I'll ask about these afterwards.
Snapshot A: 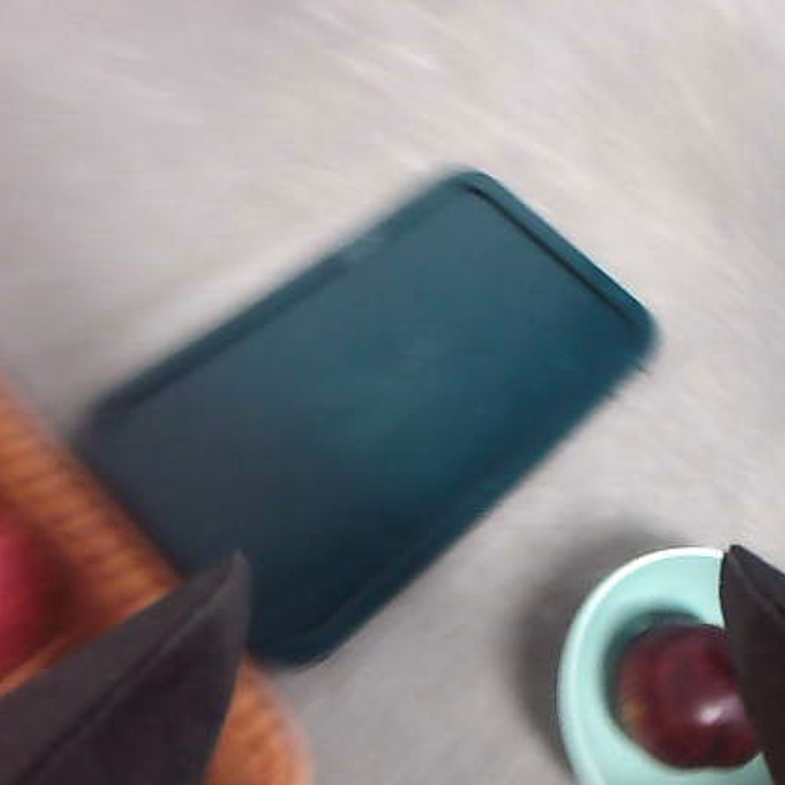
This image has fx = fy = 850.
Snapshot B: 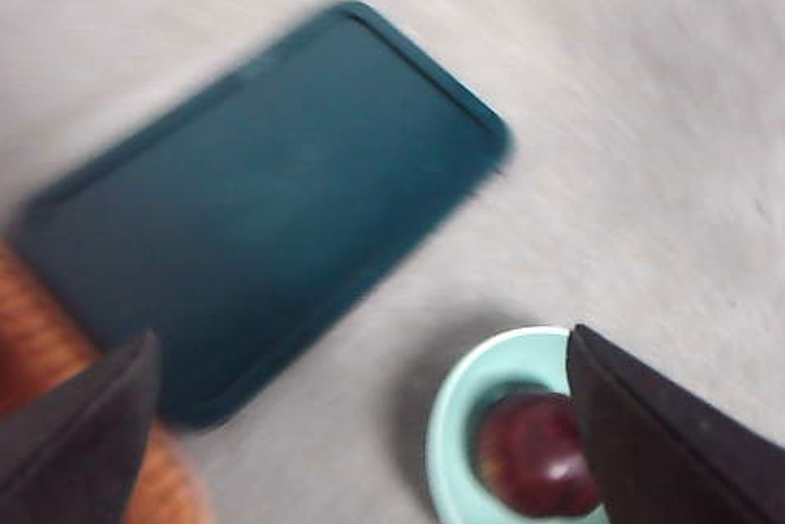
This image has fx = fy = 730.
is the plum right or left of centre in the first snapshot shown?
right
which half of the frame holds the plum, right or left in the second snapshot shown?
right
